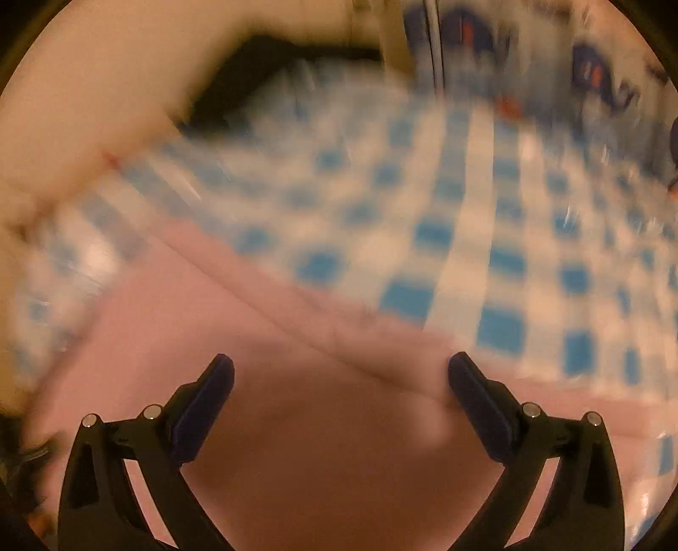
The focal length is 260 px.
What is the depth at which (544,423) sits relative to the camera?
5.7 centimetres

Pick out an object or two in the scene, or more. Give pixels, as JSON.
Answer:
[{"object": "blue-checked sheet", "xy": [500, 254]}]
